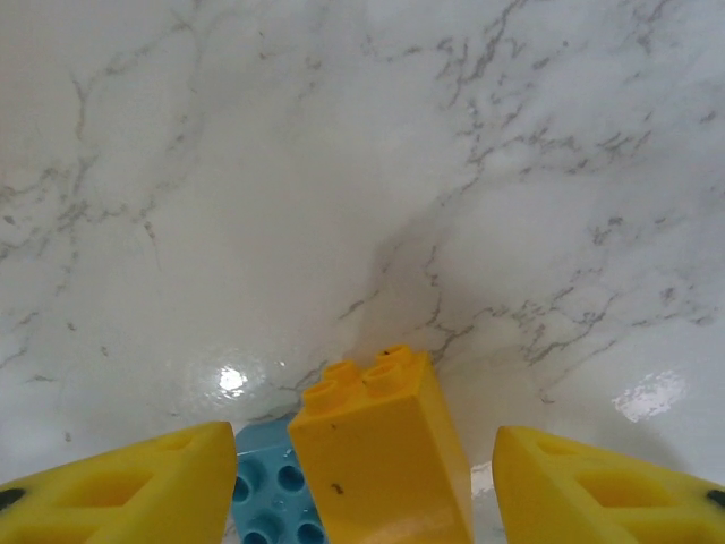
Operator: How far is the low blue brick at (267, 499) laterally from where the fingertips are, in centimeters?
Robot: Left by 2.6 centimeters
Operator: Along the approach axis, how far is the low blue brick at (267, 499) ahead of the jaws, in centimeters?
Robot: 1.2 centimeters
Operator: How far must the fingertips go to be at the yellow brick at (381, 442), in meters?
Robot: 0.004 meters
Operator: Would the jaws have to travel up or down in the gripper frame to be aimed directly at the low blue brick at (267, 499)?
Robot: Down
